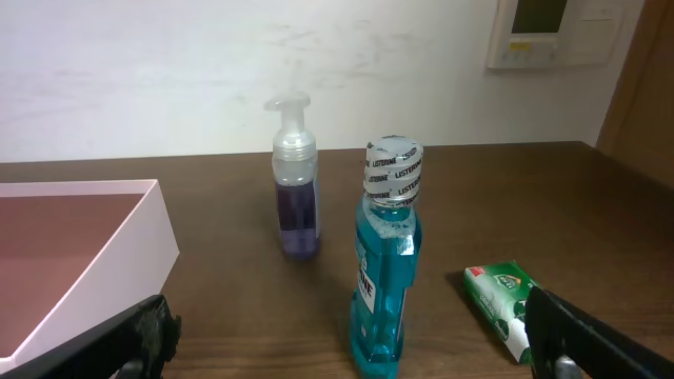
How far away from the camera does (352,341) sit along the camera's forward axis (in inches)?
10.30

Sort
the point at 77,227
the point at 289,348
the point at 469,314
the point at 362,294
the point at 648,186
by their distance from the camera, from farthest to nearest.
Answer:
the point at 648,186, the point at 77,227, the point at 469,314, the point at 289,348, the point at 362,294

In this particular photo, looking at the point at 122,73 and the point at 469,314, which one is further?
the point at 122,73

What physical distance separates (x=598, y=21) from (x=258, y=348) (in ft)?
2.32

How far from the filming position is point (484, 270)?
12.19 inches

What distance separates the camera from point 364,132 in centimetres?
62.8

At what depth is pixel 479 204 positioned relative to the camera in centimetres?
46.4

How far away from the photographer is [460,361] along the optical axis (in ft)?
0.86

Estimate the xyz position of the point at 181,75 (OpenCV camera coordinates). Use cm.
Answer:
(-24.6, -18.3, 54.9)

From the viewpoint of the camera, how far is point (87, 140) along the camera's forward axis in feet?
1.93

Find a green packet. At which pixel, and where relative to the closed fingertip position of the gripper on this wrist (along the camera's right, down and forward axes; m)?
[500, 303], offset (0.136, 0.059, 0.182)

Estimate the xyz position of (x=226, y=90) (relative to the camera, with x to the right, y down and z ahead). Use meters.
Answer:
(-0.178, -0.164, 0.568)

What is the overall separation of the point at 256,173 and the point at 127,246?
0.957 feet

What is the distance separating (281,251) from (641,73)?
689mm

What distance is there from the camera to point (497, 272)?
1.010 ft

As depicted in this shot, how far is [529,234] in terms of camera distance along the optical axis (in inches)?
16.01

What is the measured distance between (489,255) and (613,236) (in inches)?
6.54

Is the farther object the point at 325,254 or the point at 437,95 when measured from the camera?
the point at 437,95

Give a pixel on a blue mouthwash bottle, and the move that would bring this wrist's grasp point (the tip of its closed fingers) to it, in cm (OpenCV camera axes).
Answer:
(384, 275), offset (2.9, 1.5, 10.1)

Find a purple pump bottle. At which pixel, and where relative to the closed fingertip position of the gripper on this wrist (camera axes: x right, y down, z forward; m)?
[295, 200], offset (-0.037, -0.023, 0.240)
